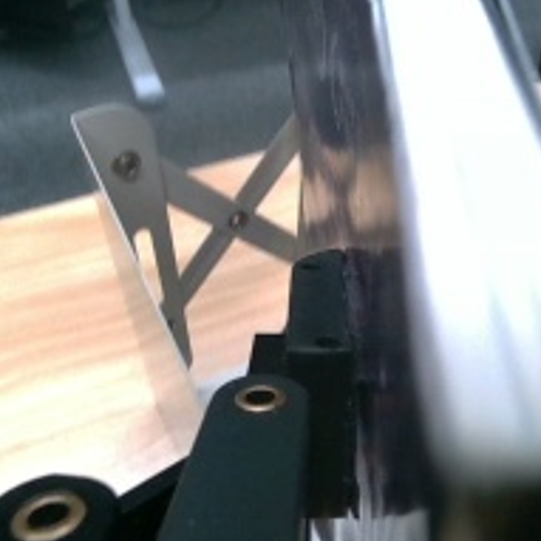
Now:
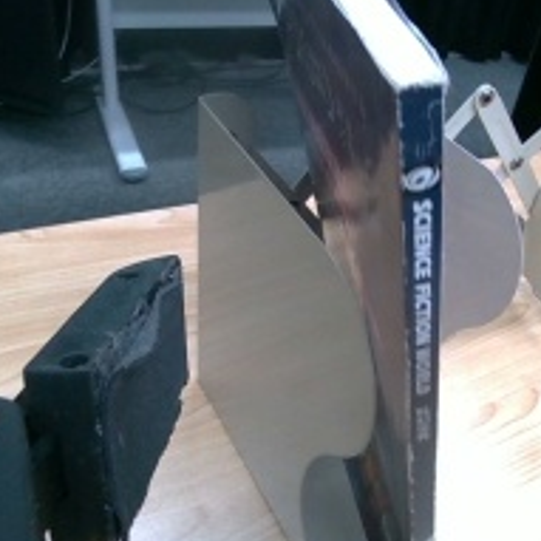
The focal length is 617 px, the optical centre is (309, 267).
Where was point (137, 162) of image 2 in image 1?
[154, 86]
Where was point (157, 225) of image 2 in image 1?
hidden
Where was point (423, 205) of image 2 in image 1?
moved
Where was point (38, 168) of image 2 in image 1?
[53, 100]
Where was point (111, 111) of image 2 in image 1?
[125, 32]
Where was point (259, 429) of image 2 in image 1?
hidden
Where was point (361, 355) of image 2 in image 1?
hidden
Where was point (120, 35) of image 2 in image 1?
out of view
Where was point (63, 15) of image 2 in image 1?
out of view
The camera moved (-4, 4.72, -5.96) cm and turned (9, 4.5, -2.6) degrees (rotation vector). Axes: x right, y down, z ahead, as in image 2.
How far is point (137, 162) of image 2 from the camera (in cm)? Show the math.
Same point in image 1: (154, 86)
Lens distortion: small
With the camera's turn undone = (154, 86) rotated by (-9, -4.5, 2.6) degrees = (114, 177)
Parallax in x = 114 − 137 = -23 px
Pixels from centre = 114 − 309 = -195 px
Depth = (focal length × move right − pixels from centre × move ahead) ÷ parallax = (617 × (-4) − (-195) × (-5.96)) ÷ (-23) = (-2468 − 1162.2) ÷ (-23) = -3630.2 ÷ (-23) = 157.8 cm
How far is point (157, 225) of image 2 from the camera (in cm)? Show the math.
Same point in image 1: hidden, so can't triangulate
Estimated depth ≈ 44.2 cm
